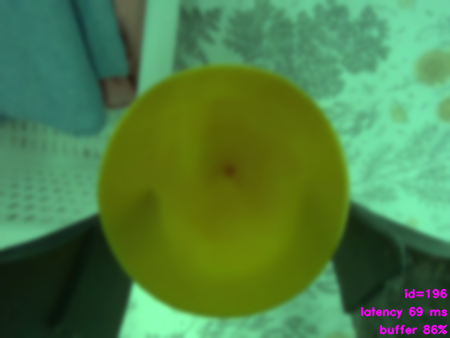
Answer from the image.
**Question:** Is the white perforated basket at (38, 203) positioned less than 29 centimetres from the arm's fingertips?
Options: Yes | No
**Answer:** Yes

